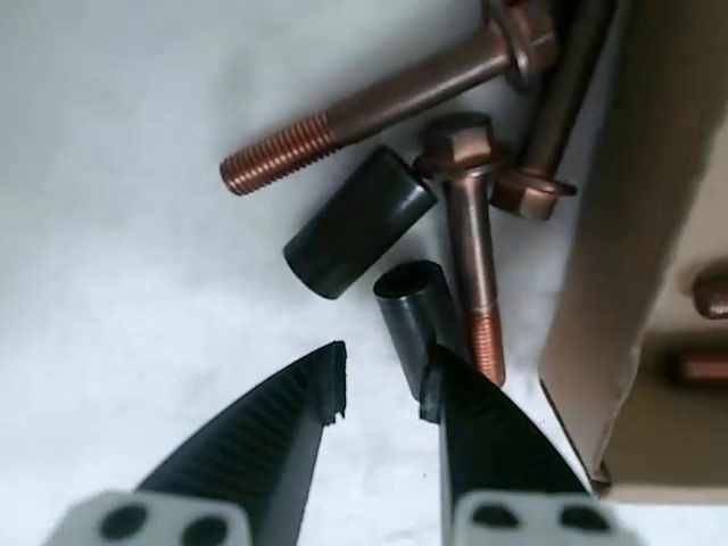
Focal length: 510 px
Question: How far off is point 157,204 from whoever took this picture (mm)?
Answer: Approx. 124 millimetres

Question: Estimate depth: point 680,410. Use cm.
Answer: Approx. 14.0 centimetres

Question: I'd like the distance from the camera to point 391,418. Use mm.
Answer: Approx. 160 millimetres

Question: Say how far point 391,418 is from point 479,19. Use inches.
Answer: Approx. 4.4 inches

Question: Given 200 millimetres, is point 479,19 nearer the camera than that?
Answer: Yes

